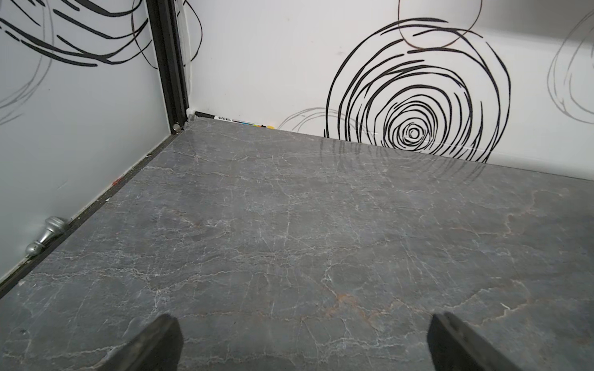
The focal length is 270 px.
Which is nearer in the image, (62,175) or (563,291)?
(563,291)

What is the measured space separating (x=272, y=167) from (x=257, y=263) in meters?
0.15

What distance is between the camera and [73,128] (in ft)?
1.06

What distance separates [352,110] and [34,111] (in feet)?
1.39

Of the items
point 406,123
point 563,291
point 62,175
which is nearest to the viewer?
point 563,291

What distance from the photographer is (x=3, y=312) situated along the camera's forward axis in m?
0.21

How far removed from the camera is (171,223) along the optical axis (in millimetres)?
285

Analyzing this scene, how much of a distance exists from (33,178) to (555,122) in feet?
2.43

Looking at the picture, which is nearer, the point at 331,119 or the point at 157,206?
the point at 157,206

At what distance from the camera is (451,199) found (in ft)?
1.18

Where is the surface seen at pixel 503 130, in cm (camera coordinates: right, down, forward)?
(36.6, -9.2, 46.0)

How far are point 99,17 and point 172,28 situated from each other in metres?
0.12

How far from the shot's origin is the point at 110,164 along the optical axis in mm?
381

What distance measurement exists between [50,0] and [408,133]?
0.51m

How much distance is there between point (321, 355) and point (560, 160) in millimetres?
555

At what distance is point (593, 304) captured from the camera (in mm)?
254

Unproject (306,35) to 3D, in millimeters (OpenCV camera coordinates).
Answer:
(16, -232, 430)

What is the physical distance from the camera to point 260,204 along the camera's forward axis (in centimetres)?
32.0

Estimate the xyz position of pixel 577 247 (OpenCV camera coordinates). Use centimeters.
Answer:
(33.2, 6.8, 31.0)

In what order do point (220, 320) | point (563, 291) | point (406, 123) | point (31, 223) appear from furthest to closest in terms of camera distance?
point (406, 123), point (31, 223), point (563, 291), point (220, 320)

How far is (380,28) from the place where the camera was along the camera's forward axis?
1.346ft

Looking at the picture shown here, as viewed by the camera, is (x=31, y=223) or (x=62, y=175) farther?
(x=62, y=175)

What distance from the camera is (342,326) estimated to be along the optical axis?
0.719 ft
